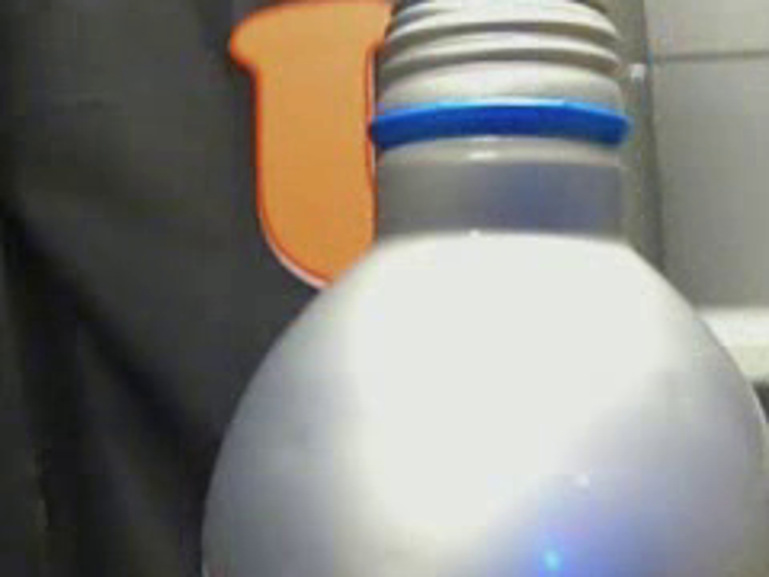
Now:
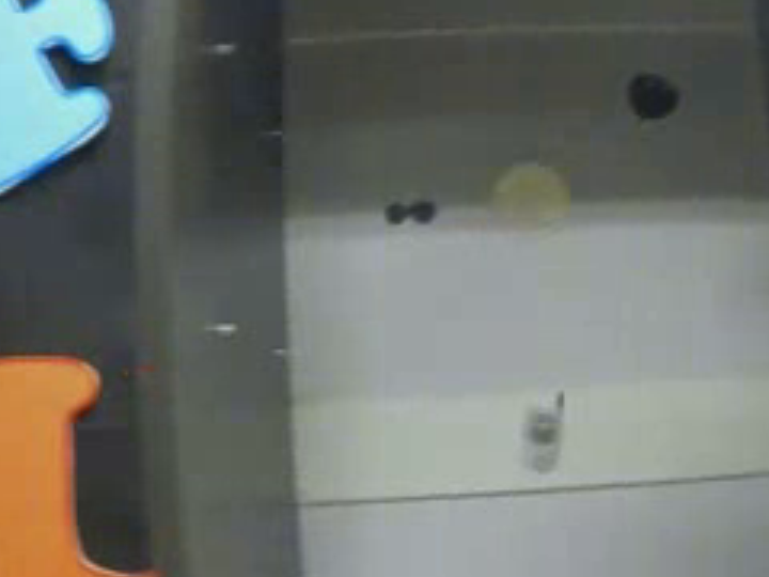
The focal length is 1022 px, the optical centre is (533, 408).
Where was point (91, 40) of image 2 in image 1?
out of view
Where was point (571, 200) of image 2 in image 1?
out of view
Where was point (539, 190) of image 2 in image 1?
out of view
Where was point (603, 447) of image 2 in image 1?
out of view
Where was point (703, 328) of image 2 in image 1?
out of view
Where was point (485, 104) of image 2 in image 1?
out of view
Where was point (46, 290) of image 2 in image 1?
out of view
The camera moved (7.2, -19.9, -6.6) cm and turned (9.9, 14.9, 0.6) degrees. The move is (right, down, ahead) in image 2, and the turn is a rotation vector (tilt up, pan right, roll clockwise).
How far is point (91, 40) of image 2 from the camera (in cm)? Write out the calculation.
Match in image 1: out of view, so can't triangulate
Estimated depth ≈ 90.2 cm
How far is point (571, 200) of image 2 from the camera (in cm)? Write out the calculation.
Match in image 1: out of view, so can't triangulate
Estimated depth ≈ 69.8 cm
